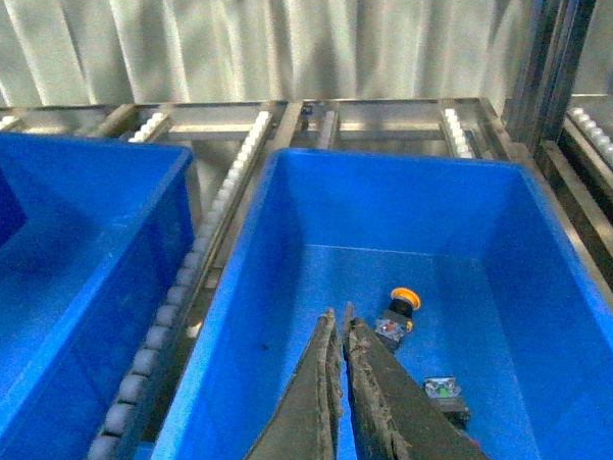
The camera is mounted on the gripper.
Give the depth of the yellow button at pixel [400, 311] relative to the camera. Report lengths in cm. Approx. 52.1cm.
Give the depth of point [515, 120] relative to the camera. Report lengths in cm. Approx. 93.0cm.
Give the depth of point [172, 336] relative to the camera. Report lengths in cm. Approx. 52.8cm.
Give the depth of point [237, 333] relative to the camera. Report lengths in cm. Approx. 37.9cm.
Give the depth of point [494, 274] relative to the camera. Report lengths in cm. Approx. 57.7cm.
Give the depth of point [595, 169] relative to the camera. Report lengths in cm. Approx. 81.6cm.
